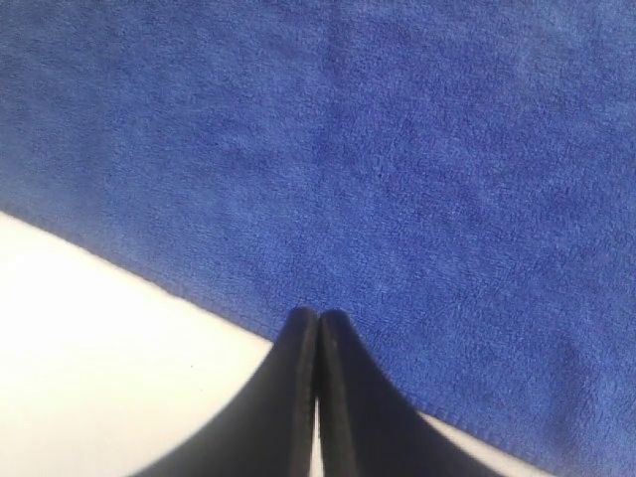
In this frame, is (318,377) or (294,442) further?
(318,377)

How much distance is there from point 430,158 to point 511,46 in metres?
0.065

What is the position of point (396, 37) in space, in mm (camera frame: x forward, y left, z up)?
(237, -38, 87)

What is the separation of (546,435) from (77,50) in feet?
0.944

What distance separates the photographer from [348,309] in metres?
0.227

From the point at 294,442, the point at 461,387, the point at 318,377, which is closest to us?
the point at 294,442

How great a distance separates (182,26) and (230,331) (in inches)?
6.02

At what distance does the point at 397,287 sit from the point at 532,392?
0.239 ft

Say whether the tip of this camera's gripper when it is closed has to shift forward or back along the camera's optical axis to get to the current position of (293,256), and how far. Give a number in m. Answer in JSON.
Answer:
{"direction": "forward", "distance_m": 0.112}

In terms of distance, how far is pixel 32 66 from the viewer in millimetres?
252

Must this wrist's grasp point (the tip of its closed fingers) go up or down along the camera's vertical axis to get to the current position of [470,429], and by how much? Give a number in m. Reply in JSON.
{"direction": "down", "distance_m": 0.063}

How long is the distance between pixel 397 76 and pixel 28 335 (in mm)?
217

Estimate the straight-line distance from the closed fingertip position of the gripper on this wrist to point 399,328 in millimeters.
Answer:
113

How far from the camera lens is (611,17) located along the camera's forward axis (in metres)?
0.229

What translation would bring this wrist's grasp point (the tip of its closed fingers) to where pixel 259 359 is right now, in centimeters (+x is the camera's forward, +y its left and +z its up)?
(11.0, 2.6, -3.5)

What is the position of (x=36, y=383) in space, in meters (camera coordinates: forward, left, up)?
(0.236, 0.134, -0.079)

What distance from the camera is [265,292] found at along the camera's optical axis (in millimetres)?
232

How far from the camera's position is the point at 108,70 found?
0.815 ft

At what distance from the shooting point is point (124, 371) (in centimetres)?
23.3

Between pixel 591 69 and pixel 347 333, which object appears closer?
pixel 347 333

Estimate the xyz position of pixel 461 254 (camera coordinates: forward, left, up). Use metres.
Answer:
(0.225, -0.066, -0.017)

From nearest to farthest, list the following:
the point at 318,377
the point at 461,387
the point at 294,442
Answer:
the point at 294,442
the point at 318,377
the point at 461,387

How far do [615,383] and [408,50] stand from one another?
0.176 metres

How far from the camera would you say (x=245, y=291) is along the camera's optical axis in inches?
9.15

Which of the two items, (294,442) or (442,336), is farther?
(442,336)

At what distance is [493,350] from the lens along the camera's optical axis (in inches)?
8.67

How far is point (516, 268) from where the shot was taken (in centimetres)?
22.2
